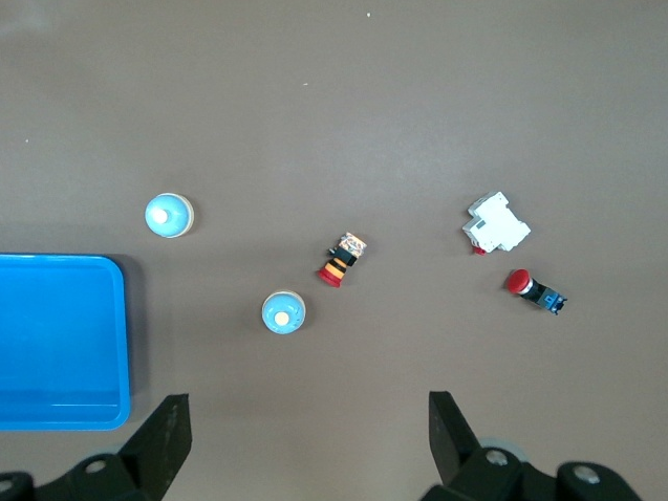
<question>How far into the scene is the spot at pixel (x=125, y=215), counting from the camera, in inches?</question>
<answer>It's about 23.2 in away.</answer>
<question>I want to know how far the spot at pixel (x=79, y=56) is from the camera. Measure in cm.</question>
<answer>56.1 cm from the camera.</answer>
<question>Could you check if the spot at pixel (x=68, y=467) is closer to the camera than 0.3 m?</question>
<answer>no</answer>
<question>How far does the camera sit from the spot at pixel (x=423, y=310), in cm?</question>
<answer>About 61.2 cm from the camera.</answer>
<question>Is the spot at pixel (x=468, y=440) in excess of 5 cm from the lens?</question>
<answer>yes</answer>
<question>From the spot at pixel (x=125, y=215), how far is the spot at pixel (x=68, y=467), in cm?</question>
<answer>Approximately 41.8 cm.</answer>
